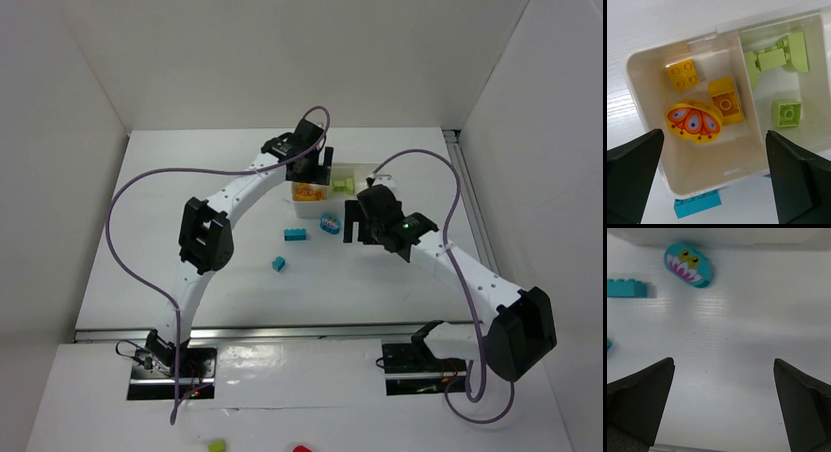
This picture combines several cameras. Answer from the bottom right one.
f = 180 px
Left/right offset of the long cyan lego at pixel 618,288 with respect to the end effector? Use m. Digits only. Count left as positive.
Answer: 0.146
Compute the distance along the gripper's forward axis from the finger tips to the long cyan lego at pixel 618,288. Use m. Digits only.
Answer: 0.127
